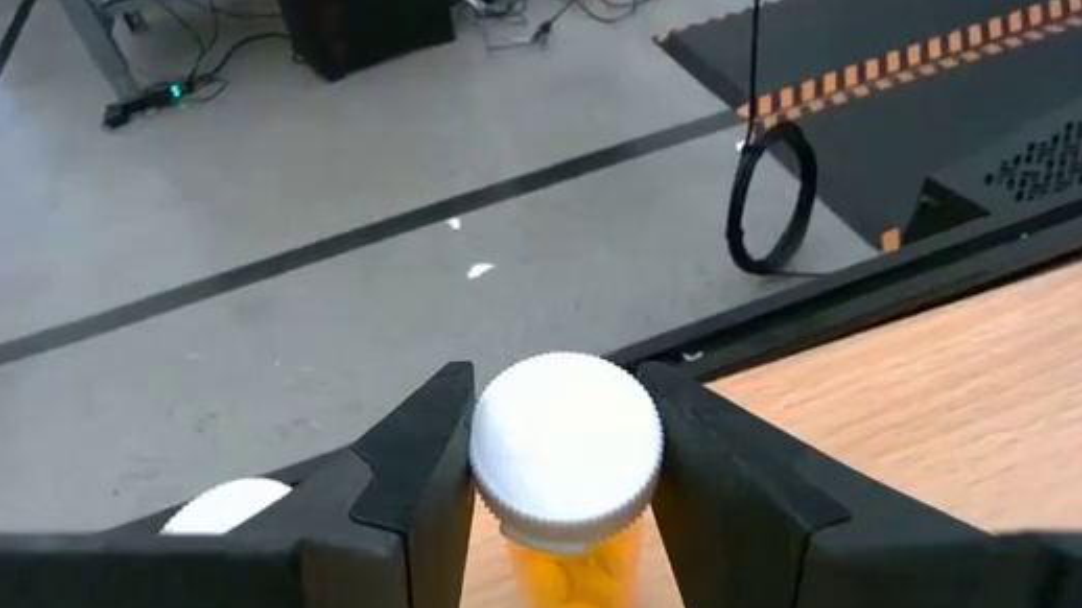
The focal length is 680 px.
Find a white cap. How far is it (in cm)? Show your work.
Position in the image: (569, 431)
Endpoints: (566, 354), (566, 552)
Span in the image = 552 - 354 = 198 px
Physical span ≈ 2.5 cm
Distance = focal length * physical span / span in the image = 680 * 2.5 / 198 = 8.6 cm
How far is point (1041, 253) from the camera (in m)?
0.190
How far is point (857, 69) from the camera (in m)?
1.702
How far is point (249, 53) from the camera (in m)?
2.317
